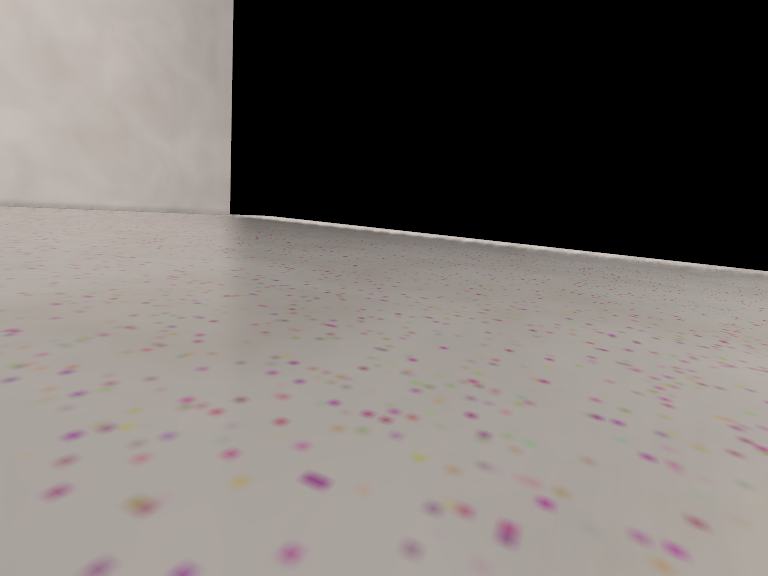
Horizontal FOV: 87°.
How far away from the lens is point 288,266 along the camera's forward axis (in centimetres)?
94.8

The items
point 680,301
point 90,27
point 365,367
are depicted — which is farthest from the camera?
point 90,27

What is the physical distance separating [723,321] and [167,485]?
939 millimetres

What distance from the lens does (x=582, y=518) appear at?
0.689ft

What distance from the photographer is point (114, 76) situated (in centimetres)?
241.0

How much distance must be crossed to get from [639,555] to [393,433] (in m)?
0.145

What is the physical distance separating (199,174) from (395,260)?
2.417 m

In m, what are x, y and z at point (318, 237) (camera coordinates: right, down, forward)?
(-0.306, -0.236, 1.875)

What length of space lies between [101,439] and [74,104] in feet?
9.129

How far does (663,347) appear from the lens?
0.547 metres

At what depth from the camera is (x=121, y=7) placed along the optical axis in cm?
238.4

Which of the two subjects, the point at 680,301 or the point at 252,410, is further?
the point at 680,301

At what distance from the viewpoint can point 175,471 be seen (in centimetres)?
21.8

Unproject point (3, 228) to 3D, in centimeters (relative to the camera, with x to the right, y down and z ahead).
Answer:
(-110.8, -17.3, 117.0)

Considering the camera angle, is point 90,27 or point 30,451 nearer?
point 30,451

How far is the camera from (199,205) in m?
3.086

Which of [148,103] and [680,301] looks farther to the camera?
[148,103]

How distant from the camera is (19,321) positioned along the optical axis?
42.4cm

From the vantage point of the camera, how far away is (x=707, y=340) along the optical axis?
23.90 inches

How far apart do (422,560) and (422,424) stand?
116mm

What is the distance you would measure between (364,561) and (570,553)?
0.096 m

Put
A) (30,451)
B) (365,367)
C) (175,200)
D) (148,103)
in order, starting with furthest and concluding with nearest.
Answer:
(175,200) → (148,103) → (365,367) → (30,451)

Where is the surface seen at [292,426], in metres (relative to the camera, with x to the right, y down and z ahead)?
(-0.062, 0.094, 0.272)
